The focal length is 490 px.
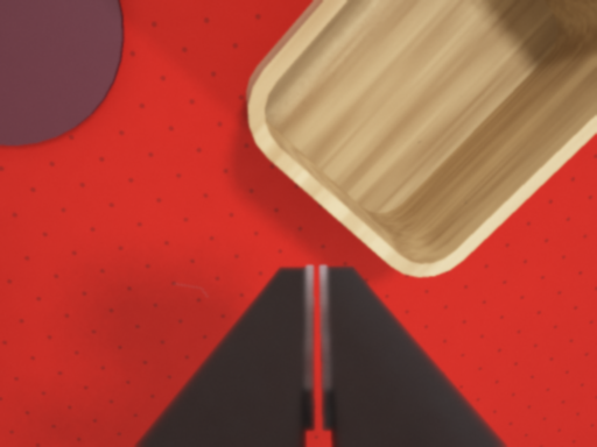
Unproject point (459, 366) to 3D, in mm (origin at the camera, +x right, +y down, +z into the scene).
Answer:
(83, 74, 251)

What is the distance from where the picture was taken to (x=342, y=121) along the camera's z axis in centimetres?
20.0

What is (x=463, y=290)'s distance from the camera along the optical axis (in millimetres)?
236

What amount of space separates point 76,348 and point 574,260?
0.241 m

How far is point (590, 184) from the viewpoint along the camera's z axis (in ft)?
0.738

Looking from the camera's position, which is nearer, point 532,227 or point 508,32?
point 508,32

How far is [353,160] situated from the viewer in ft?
0.674

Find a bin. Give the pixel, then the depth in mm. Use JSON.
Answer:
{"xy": [427, 114], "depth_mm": 203}

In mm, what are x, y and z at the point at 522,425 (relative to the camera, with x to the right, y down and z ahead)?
(124, 112, 269)

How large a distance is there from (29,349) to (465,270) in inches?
8.11

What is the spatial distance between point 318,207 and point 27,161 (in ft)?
0.395

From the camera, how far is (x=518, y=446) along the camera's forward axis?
10.77 inches

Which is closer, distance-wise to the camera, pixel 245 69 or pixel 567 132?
pixel 567 132

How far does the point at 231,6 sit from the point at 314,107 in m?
0.049

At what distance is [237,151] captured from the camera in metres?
0.202

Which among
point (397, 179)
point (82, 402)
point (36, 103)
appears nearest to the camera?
point (36, 103)

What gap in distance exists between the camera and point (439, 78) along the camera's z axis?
0.651 feet

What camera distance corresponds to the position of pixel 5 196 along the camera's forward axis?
0.198 meters
